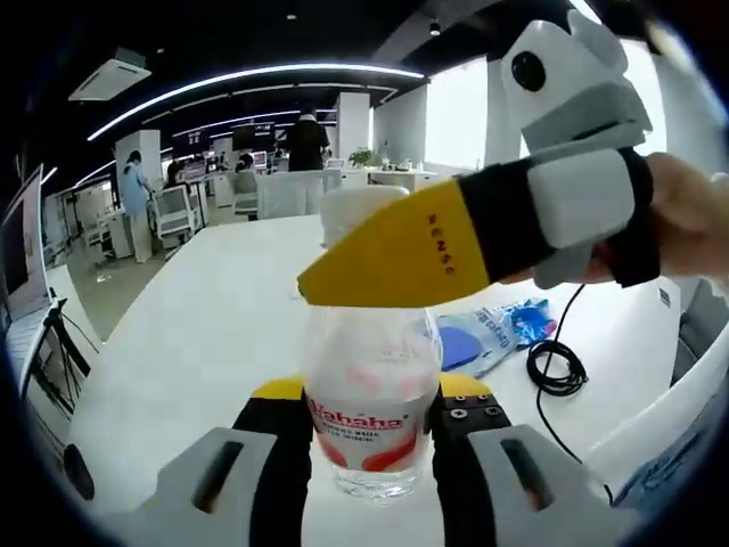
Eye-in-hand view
pixel (541, 138) range from camera: 8 cm
pixel (322, 392) depth from viewpoint: 7 cm
the white tabletop @ (206, 331) depth estimate: 34 cm
distance camera to pixel (453, 386): 9 cm
sensor-to-pixel (441, 416) distance: 7 cm
pixel (166, 307) observed depth: 38 cm
